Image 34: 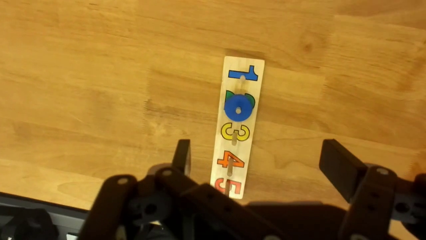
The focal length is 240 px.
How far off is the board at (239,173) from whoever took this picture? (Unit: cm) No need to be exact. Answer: 38 cm
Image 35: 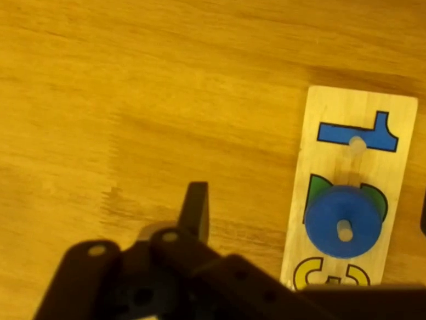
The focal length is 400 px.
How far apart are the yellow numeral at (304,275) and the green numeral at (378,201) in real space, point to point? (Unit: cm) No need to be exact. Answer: 6 cm
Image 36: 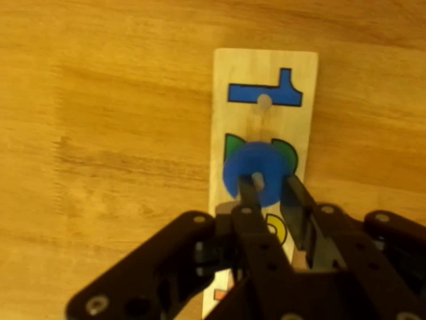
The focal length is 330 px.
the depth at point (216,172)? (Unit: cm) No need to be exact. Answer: 20 cm
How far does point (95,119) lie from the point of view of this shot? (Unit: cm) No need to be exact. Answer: 20 cm
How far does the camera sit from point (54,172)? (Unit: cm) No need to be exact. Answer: 22 cm
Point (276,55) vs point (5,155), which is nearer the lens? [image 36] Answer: Point (276,55)
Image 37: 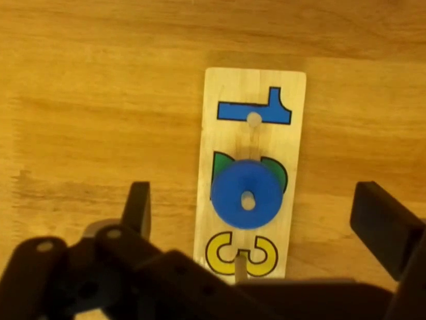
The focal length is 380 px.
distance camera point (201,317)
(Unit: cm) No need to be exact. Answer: 8 cm
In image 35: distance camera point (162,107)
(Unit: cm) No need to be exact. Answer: 22 cm
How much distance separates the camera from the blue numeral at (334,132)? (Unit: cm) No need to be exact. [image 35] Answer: 20 cm
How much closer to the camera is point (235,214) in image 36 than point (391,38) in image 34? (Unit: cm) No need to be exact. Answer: 18 cm
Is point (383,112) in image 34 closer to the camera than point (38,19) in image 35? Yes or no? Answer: No
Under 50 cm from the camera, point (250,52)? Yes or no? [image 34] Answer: Yes
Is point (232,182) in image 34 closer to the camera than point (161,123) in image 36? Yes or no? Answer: No
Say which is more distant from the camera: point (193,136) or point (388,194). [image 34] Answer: Point (193,136)
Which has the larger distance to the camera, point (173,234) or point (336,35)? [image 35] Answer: Point (336,35)
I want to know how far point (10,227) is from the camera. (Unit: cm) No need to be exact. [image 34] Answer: 73 cm
